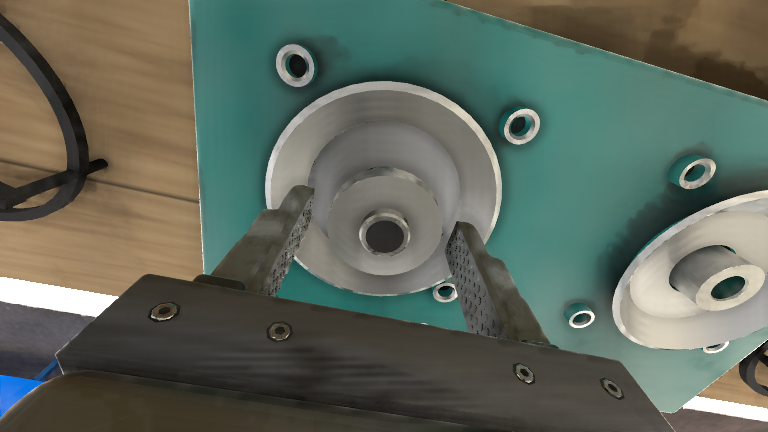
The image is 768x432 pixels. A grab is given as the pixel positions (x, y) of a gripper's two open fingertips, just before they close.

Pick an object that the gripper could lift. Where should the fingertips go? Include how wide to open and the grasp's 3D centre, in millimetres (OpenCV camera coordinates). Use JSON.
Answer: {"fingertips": [[571, 283], [581, 338]], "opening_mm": 63, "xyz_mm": [146, 74, 224]}

